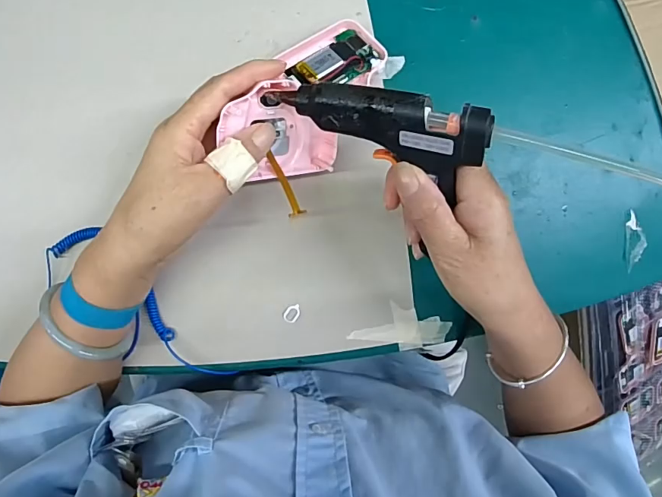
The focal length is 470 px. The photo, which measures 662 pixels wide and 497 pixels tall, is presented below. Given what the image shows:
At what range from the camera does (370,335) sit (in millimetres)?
351

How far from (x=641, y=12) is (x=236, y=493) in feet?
1.656

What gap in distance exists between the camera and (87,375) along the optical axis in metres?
0.285

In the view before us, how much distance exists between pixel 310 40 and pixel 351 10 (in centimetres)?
4.6

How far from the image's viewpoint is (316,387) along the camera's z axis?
0.369 metres

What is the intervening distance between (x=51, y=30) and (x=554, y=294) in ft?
1.595

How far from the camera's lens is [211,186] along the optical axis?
0.244 metres

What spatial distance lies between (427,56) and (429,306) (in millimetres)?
195

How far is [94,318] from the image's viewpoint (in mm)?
268

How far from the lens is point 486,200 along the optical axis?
0.244 m

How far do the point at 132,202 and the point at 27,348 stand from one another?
5.62 inches

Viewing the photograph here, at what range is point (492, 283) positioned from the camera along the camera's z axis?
25.1 cm

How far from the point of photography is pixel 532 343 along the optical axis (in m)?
0.276

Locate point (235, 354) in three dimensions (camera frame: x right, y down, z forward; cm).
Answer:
(-7.0, 8.1, 34.2)

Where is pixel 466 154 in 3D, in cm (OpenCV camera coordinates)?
(7.1, -4.6, 23.0)

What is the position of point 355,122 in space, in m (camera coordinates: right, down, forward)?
(0.013, -0.067, 0.243)

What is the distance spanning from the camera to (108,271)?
0.252 m
